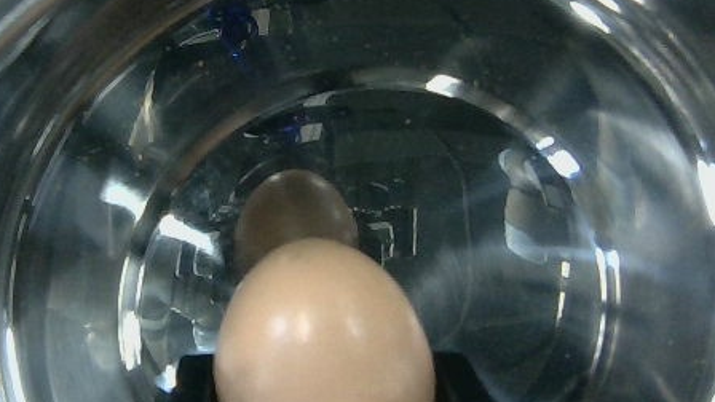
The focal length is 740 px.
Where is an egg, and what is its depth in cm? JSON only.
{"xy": [324, 372], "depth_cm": 13.4}
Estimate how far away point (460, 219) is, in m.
0.203
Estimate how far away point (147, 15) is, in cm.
16.6
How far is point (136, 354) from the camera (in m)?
0.194
